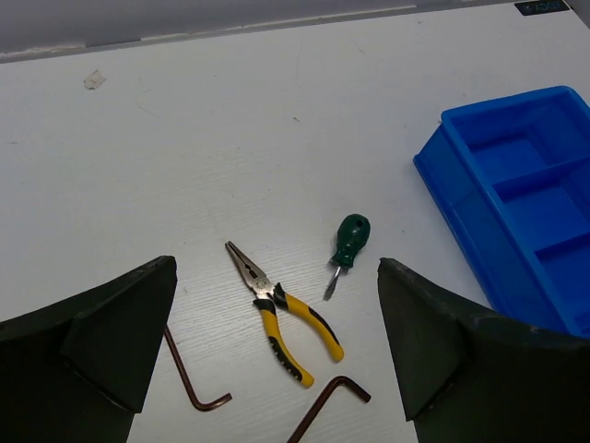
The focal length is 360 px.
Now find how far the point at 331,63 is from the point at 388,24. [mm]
That's roughly 141 millimetres.
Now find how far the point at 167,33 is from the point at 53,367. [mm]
That's roughly 569 millimetres.
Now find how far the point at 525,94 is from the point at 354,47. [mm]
That's roughly 244 millimetres.
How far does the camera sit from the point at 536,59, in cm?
58.6 centimetres from the camera.
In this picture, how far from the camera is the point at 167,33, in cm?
Approximately 53.2 centimetres.
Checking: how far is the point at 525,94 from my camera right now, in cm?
I'd estimate 43.5 centimetres.
